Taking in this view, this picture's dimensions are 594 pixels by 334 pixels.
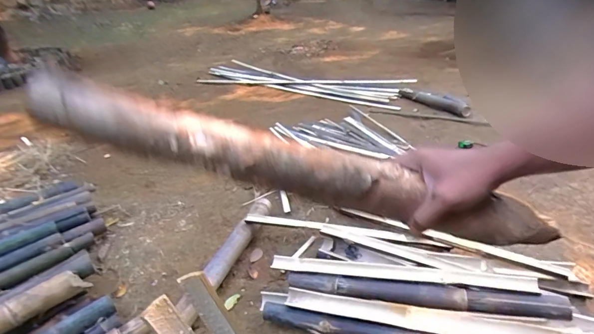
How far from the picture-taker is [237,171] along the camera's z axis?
0.372m

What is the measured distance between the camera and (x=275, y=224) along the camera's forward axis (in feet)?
5.470

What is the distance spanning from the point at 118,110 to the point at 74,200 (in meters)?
1.992

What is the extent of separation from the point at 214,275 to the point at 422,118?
1961mm

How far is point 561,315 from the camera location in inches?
43.16

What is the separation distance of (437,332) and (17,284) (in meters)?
1.473

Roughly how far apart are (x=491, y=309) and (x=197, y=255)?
120.5 cm

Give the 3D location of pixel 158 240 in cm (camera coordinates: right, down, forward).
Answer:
(-69.2, 36.8, 181.0)

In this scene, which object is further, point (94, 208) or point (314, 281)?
point (94, 208)

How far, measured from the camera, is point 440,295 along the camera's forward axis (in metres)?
1.176

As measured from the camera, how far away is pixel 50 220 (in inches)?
69.33

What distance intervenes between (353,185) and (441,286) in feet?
3.227

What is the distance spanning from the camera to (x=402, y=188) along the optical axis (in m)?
0.391

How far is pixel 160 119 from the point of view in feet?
1.241

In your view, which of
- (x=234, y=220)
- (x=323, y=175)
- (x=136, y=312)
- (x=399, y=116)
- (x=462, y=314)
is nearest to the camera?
(x=323, y=175)

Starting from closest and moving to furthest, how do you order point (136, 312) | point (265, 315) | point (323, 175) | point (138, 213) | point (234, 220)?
point (323, 175)
point (265, 315)
point (136, 312)
point (234, 220)
point (138, 213)

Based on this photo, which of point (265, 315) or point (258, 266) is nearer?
point (265, 315)

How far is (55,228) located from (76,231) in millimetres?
121

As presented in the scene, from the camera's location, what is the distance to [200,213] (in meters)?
1.950

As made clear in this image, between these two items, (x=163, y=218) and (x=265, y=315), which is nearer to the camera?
(x=265, y=315)

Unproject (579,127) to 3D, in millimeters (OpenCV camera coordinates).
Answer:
(268, -38, 344)

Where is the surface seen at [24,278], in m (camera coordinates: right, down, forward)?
(-1.025, 0.422, 1.363)

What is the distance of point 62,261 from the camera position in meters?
1.409
